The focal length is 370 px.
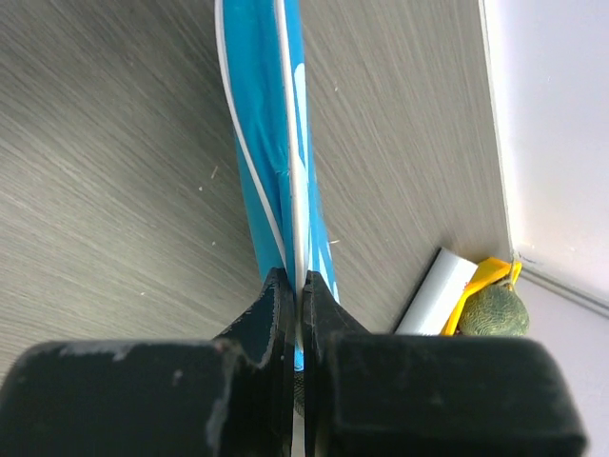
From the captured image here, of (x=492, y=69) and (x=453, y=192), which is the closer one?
(x=492, y=69)

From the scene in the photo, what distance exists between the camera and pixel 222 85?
28.5cm

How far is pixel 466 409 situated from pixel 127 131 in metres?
0.28

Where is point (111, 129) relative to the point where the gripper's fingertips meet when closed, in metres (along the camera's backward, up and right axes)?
(-0.100, 0.086, -0.127)

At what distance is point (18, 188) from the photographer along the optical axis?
0.23 metres

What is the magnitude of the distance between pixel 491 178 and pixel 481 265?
186 mm

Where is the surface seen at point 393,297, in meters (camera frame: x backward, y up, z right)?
(-0.608, -0.109, 0.143)

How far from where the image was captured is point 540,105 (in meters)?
0.54

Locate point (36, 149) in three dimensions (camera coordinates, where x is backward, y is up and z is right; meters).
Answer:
(-0.228, 0.050, -0.166)

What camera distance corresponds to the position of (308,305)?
10.4 centimetres

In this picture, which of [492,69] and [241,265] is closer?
[241,265]

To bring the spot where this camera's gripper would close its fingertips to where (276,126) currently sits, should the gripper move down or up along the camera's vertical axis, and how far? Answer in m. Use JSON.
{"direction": "up", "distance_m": 0.058}

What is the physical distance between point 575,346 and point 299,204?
1.01 meters

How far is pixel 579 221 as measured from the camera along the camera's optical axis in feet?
2.28

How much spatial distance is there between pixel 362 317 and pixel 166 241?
1.154 ft

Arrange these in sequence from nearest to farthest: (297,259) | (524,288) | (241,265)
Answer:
(297,259), (241,265), (524,288)

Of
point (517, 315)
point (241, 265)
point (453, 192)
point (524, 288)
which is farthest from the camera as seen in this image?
point (524, 288)

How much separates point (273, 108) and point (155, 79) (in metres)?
0.15

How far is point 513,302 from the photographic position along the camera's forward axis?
2.140ft

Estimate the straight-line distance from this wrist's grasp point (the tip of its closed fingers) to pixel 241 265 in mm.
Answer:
231

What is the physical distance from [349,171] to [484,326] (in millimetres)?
424

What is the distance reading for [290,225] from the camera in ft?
0.44

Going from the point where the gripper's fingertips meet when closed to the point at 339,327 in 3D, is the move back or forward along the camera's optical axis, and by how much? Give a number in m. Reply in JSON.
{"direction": "back", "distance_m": 0.062}

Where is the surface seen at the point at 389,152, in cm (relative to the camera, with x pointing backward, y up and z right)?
(-45.0, 9.4, 10.1)

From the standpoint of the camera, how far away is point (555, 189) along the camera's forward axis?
664 millimetres

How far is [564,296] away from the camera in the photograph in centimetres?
92.0

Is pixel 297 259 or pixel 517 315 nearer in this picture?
pixel 297 259
